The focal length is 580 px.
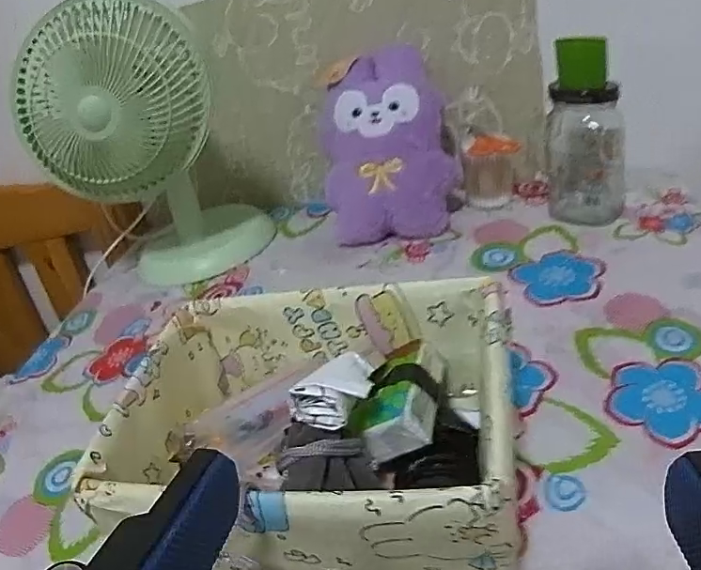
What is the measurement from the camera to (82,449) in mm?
409

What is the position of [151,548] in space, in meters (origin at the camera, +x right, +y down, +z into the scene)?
(-0.033, 0.041, 0.082)

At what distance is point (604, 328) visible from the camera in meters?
0.40

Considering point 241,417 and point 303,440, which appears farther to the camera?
point 241,417

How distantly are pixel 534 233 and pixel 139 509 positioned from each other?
453mm

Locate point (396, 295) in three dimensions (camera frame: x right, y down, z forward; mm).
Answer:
(25, 6, 324)

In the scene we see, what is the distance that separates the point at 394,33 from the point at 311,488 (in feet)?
1.78

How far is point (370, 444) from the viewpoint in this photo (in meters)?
0.27

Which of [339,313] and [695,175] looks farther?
[695,175]

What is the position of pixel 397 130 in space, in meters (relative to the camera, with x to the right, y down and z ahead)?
(0.045, -0.157, 0.574)

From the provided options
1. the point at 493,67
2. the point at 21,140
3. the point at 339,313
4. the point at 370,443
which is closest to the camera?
the point at 370,443

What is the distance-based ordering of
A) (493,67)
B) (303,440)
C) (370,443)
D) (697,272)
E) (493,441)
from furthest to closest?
(493,67) → (697,272) → (370,443) → (303,440) → (493,441)

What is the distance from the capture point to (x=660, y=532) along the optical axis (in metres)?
0.25

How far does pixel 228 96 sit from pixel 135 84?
0.23 meters

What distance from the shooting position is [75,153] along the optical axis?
507mm

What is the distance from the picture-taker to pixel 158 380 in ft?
1.02

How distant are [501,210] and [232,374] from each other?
1.212 ft

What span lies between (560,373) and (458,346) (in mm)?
94

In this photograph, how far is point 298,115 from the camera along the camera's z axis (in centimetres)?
69.6

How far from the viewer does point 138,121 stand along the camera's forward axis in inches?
19.48

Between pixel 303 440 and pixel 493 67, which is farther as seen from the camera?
pixel 493 67

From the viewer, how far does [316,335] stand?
1.128 feet

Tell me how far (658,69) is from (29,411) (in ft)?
2.49
